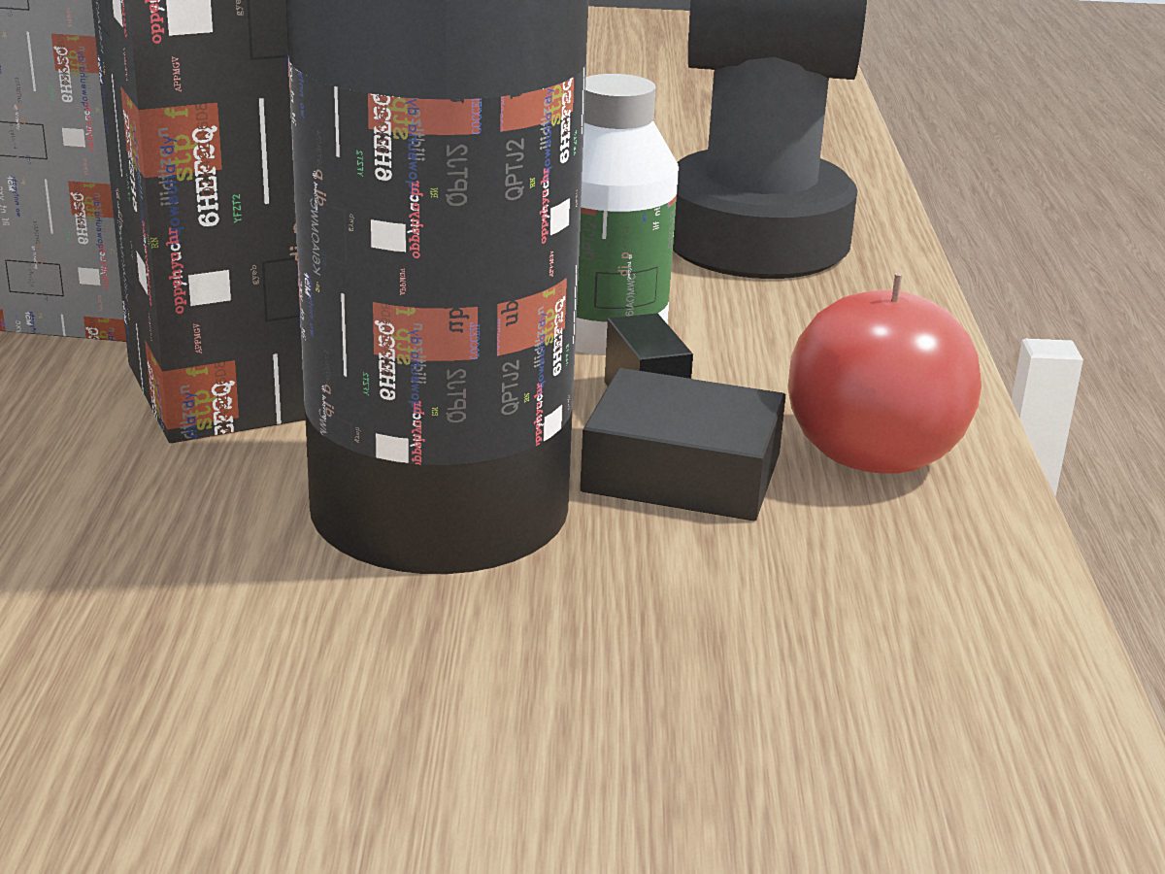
real distance the bottle at pixel [622, 209] to the box at pixel [682, 443]: 12.7 centimetres
the spot at pixel [1106, 16] to the spot at pixel [77, 58] dist: 483.0 centimetres
the bottle at pixel [622, 209] vs the box at pixel [682, 443] nearer camera: the box
more remote of the spot at pixel [901, 441] and the spot at pixel [1106, 16]: the spot at pixel [1106, 16]
camera range to the spot at pixel [250, 178]: 56.5 centimetres
the spot at pixel [849, 67] depth (from camera): 72.0 centimetres
